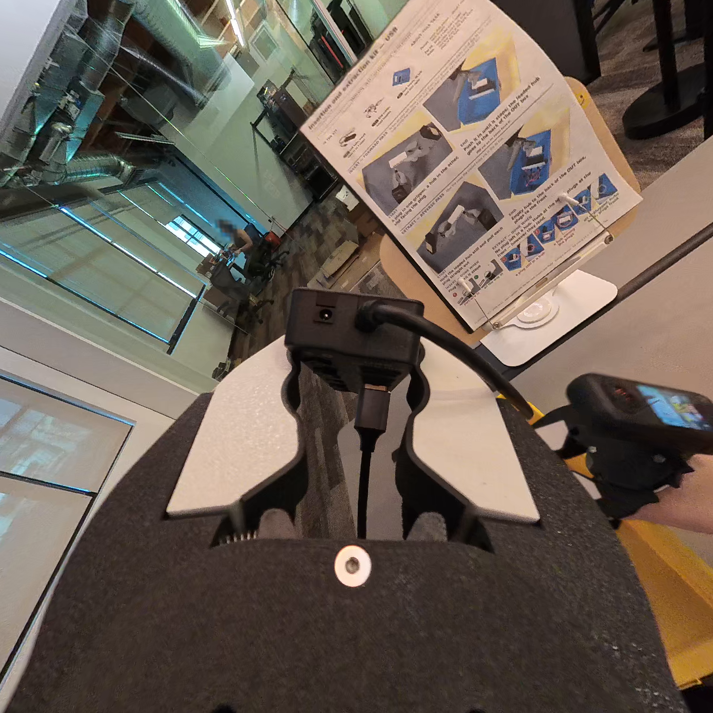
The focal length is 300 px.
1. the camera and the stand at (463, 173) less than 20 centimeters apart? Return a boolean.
false
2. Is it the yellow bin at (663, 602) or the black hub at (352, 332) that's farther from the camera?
the yellow bin
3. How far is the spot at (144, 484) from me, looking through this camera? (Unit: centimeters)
6.5 centimeters
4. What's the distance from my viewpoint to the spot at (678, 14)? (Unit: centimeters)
187.6 centimeters
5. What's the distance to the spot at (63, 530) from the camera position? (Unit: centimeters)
200.4 centimeters
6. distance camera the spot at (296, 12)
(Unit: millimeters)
4301 millimeters
